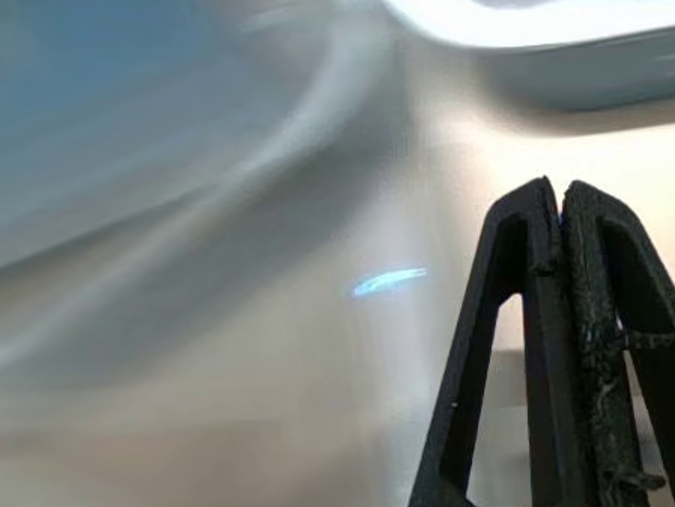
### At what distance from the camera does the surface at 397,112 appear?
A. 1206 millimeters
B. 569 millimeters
B. 569 millimeters

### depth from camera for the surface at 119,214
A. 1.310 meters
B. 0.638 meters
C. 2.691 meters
B. 0.638 meters

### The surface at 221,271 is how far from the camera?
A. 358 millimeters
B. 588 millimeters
B. 588 millimeters

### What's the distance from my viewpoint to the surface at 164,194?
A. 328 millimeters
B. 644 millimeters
B. 644 millimeters

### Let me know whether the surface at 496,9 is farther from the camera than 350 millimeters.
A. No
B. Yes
B. Yes

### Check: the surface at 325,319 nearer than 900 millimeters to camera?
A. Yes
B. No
A. Yes

